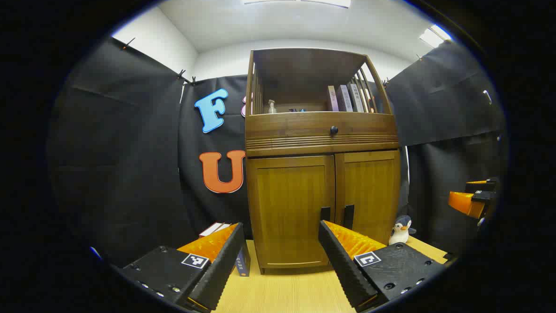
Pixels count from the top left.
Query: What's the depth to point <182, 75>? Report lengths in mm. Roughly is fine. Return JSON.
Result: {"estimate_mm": 798}
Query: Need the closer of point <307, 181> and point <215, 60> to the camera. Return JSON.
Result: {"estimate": "point <307, 181>"}
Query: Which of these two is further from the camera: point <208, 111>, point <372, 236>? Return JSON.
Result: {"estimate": "point <208, 111>"}
